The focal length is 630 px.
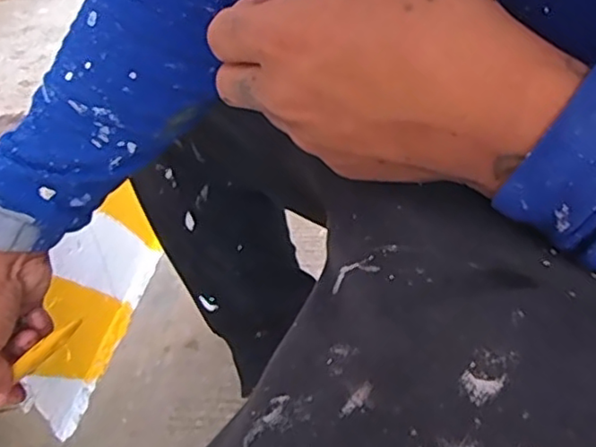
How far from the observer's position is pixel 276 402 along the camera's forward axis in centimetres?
14.0

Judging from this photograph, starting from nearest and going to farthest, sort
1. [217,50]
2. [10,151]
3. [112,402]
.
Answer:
[217,50] → [10,151] → [112,402]

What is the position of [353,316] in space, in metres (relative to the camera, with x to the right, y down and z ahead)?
(0.016, 0.027, 0.178)

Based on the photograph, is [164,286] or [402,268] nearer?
[402,268]

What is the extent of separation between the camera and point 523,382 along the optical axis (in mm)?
139

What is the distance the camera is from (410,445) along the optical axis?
116 mm

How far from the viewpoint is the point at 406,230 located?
0.746 ft

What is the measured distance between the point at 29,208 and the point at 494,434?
0.345 meters

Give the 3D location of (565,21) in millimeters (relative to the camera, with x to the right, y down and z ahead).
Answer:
(98, -74, 230)

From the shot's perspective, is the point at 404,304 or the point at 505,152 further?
the point at 505,152

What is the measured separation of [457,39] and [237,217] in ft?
1.193

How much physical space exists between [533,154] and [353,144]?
0.067 m

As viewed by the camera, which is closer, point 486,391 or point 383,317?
point 486,391

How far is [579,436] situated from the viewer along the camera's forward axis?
0.394 ft

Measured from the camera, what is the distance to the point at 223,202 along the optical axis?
0.545m

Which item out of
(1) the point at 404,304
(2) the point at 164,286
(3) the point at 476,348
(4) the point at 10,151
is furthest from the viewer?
(2) the point at 164,286

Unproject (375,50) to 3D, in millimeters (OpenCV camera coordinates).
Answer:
(26, -58, 212)

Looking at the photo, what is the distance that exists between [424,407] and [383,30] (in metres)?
0.132

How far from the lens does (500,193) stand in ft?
0.725

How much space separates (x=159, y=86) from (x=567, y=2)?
0.234 m

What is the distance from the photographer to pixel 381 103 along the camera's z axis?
21.8 centimetres

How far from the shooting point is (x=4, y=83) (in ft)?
3.448

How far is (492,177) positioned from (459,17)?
0.181 feet
